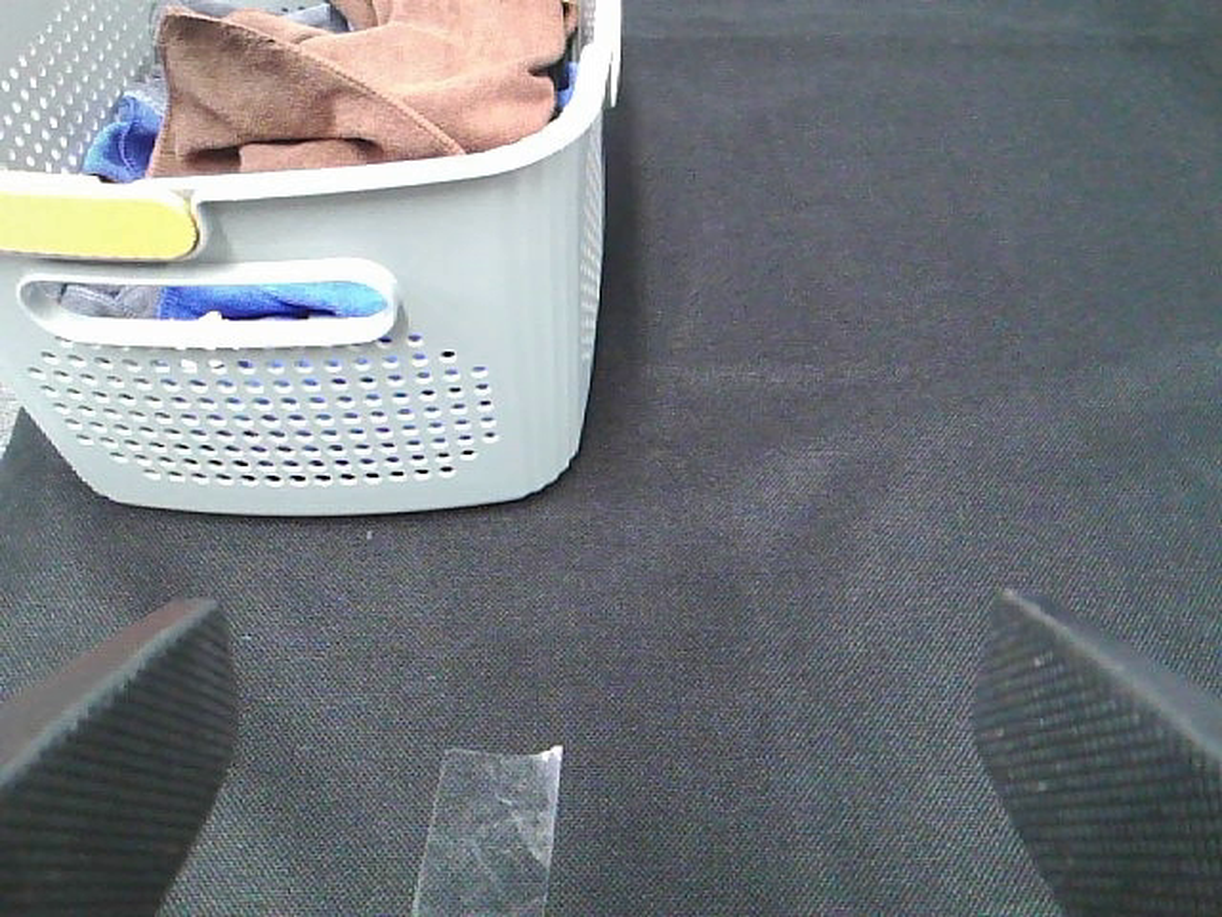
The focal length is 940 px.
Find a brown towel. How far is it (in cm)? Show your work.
Location: (354, 86)
Opposite edges: (169, 91), (551, 78)
Apparent span = √((551 − 169)² + (91 − 78)²) = 382 px
Real span ≈ 18.7 cm
Distance from the camera = focal length × real span / apparent span = 940 × 18.7 / 382 = 46.0 cm
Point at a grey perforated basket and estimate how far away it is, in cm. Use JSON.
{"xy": [327, 409], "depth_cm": 35.6}
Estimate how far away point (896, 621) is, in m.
0.388
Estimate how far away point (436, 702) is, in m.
0.369
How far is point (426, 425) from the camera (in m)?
0.368
